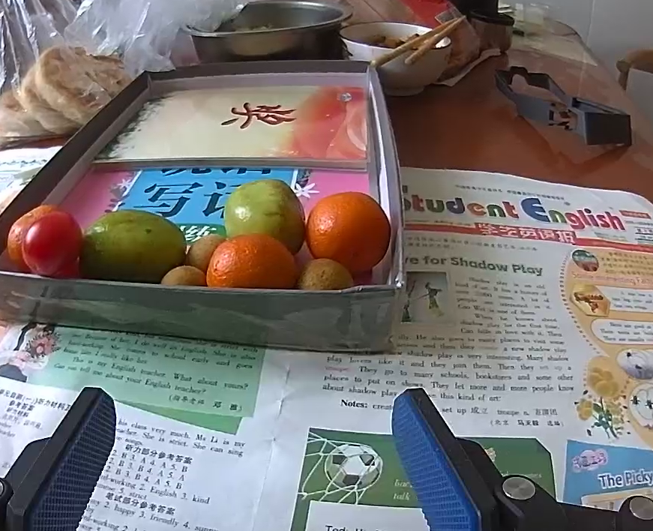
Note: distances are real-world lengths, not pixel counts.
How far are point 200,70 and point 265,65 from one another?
2.53 inches

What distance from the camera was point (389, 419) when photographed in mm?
181

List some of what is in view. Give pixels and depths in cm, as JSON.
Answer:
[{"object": "newspaper", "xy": [367, 373], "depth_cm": 19.8}]

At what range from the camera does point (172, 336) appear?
0.208 meters

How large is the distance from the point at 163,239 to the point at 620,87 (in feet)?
2.153

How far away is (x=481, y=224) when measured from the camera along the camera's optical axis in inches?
10.97

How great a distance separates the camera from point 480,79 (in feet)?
1.609

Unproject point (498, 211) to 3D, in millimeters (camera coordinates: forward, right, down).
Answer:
(290, 114, -35)

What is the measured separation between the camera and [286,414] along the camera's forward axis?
0.595 feet

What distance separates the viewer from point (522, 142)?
0.372 metres

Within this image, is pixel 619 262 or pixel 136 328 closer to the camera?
pixel 136 328

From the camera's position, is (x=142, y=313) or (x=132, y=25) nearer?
(x=142, y=313)

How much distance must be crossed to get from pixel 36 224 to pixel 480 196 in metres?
0.268

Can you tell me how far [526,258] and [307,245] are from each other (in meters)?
0.134

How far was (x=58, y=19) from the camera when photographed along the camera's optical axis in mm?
336

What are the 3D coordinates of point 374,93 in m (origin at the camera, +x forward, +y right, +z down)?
(0.378, 0.044, -0.147)

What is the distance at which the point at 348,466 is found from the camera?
163 mm

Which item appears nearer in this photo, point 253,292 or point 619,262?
point 253,292
